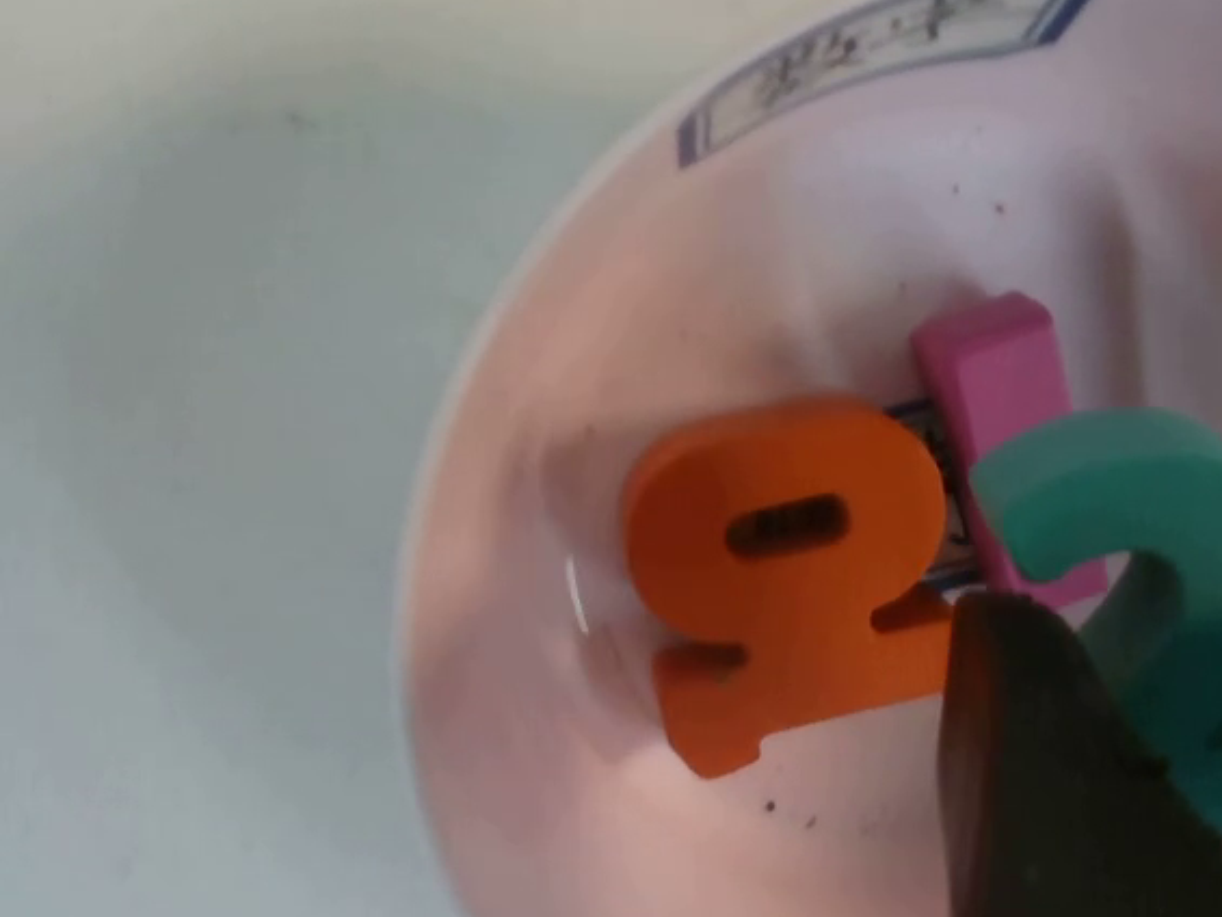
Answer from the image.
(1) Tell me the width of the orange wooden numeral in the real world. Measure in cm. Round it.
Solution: 3 centimeters
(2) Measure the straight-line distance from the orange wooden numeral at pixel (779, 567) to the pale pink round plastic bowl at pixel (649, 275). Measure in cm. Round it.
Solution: 4 centimeters
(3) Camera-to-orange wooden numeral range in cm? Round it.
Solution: 15 centimeters
